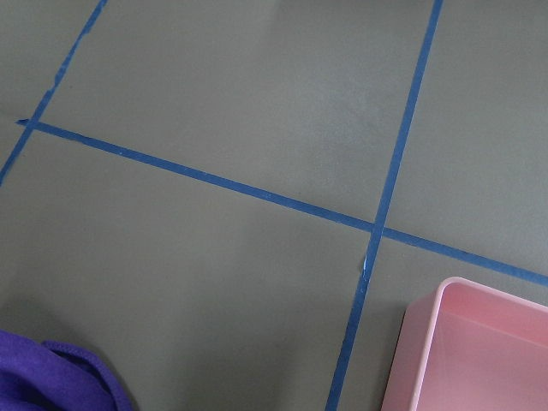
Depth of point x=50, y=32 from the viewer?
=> 491 millimetres
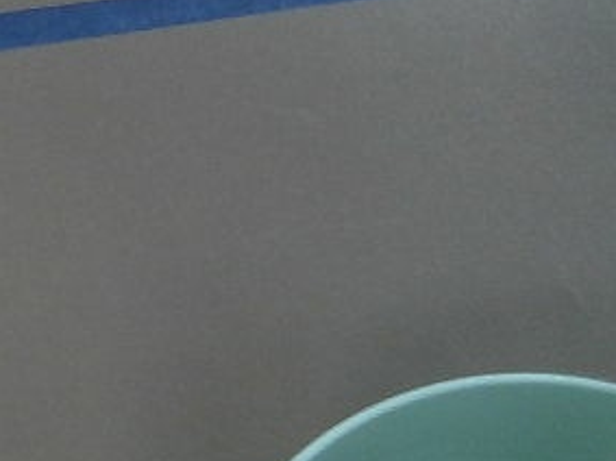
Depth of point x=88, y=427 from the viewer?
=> 194 millimetres
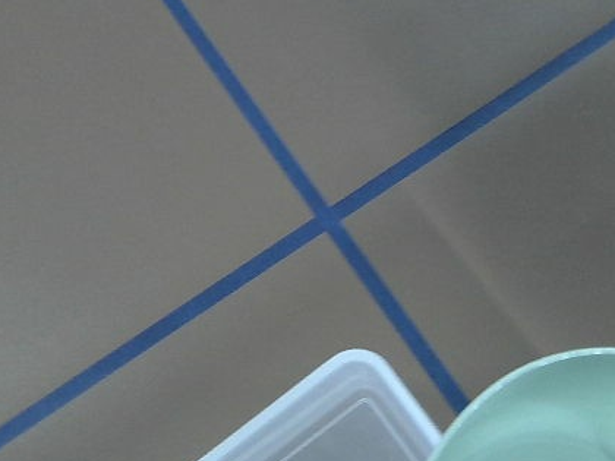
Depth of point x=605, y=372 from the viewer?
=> 202 millimetres
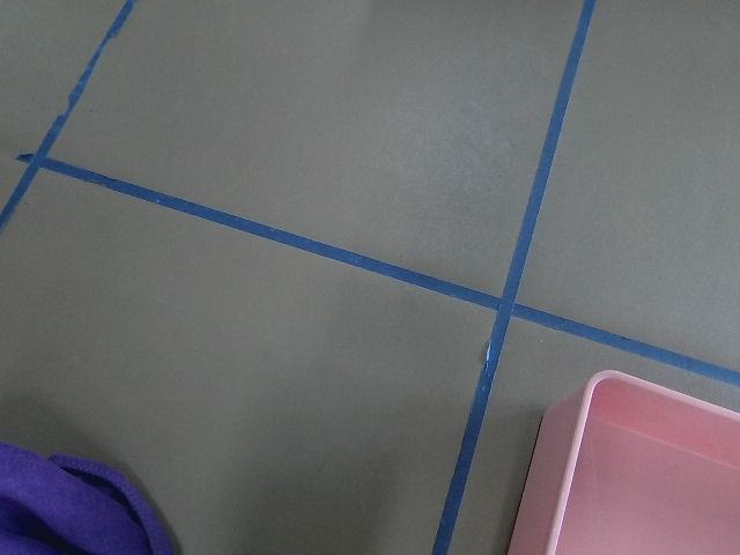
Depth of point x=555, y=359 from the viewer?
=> 394 millimetres
